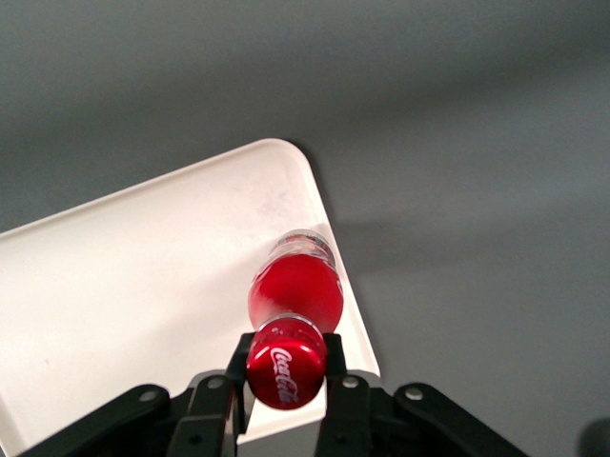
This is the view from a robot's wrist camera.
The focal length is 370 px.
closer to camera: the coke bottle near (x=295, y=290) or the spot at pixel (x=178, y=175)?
the coke bottle near (x=295, y=290)

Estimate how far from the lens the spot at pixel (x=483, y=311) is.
34.3 cm

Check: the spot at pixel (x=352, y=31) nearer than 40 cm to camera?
yes

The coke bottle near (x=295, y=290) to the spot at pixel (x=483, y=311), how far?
25.0 cm

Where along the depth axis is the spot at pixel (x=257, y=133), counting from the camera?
31.9 cm

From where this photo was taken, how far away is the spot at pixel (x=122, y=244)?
33.3 cm

